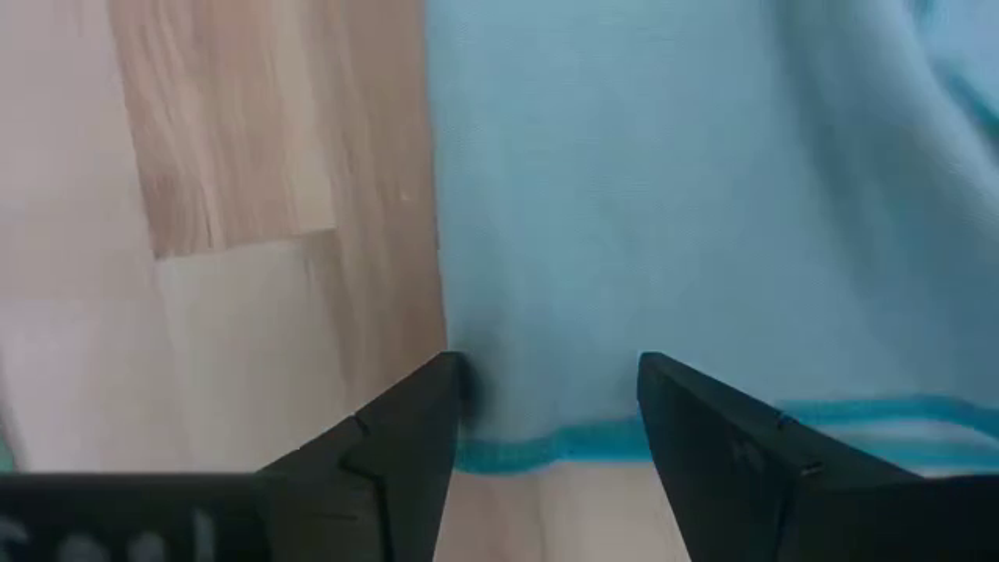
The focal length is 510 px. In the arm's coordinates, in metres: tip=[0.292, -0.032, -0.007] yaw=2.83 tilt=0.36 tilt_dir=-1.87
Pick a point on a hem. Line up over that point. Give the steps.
Hem: at (545, 450)
Where the gripper would land: (546, 365)
Gap right in the picture ≈ 0.000 m
Gap up in the picture ≈ -0.020 m
Picture right, in the arm's axes = (cos(yaw), sin(yaw)) = (cos(2.83), sin(2.83)) = (-0.952, 0.307)
Picture up, in the arm's axes = (-sin(yaw), cos(yaw)) = (-0.307, -0.952)
Move = gap right × picture right + gap up × picture up = 0.000 × (-0.952, 0.307) + (-0.020) × (-0.307, -0.952) = (0.006, 0.019) m
Goal = tip + move = (0.292, -0.032) + (0.006, 0.019) = (0.298, -0.013) m
Distance to move = √(0.006² + 0.019²) = 0.01992 m
Lined up to begin with (within 0.02 m)? 0.01992 < 0.02, so yes
